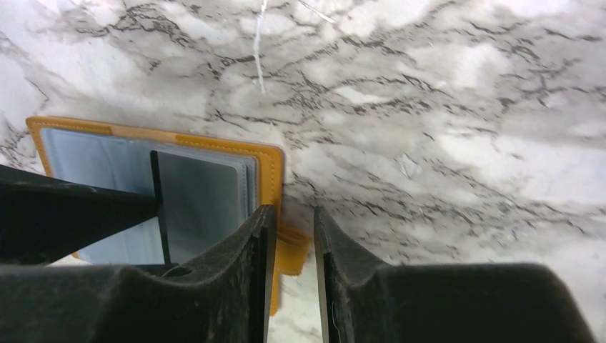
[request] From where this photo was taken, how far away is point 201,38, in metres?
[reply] 0.141 metres.
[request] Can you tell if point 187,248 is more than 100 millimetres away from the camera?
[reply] Yes.
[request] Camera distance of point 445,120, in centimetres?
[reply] 12.3 centimetres.
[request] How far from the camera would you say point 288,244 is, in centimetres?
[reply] 16.0 centimetres.
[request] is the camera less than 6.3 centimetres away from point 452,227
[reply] No.
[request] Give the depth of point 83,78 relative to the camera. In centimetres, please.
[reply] 16.8 centimetres.
